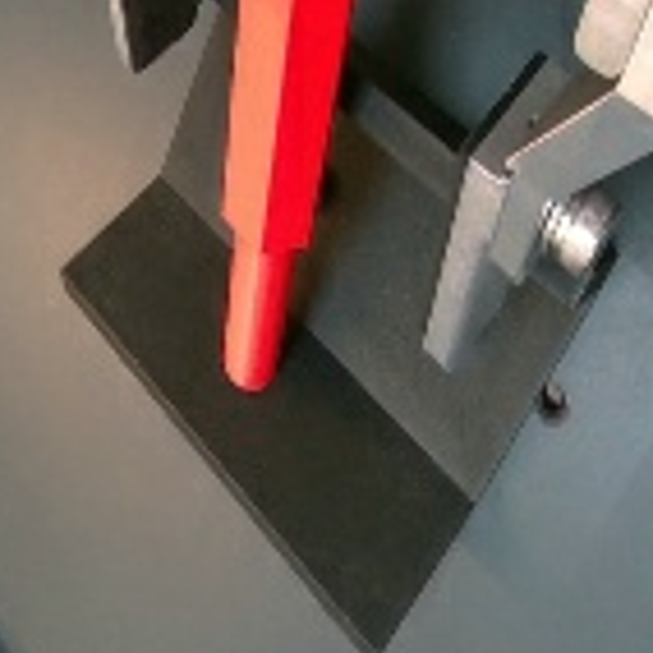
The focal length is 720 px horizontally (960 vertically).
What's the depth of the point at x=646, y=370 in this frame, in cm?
17.5 cm

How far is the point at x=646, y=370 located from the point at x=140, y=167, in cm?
15.7 cm

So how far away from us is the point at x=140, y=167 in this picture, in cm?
23.6 cm

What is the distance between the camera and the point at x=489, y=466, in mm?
186 mm

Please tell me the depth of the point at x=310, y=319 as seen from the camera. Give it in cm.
20.4 cm

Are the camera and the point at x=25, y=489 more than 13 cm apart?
Yes

